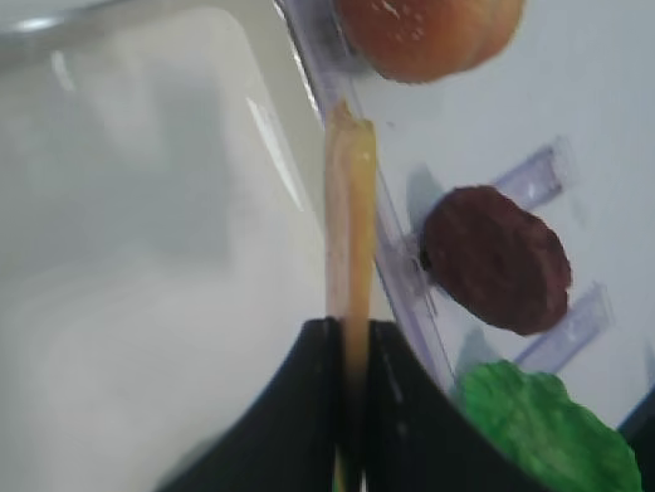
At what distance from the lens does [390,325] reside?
4.58 inches

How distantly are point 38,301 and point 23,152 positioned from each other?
60 millimetres

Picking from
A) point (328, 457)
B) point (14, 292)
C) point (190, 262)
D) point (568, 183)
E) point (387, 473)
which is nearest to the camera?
point (387, 473)

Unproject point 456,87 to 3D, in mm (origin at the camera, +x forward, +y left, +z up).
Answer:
(368, -79, 96)

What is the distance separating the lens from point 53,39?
244mm

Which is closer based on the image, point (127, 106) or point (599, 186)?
point (127, 106)

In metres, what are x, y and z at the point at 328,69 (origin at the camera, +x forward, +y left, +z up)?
(0.317, -0.001, 0.092)

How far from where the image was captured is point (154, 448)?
0.959 feet

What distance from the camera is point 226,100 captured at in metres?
0.289

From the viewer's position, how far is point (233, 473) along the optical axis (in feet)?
0.234

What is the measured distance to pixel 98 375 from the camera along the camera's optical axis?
275mm

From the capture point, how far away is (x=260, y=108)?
0.299 metres

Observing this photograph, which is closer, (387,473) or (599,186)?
(387,473)

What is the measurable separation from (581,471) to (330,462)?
320 millimetres

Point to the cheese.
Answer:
(348,208)

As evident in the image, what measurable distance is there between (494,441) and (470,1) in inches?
10.86

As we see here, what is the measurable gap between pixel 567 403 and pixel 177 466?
0.673ft

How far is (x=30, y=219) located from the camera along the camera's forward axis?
25.3 centimetres
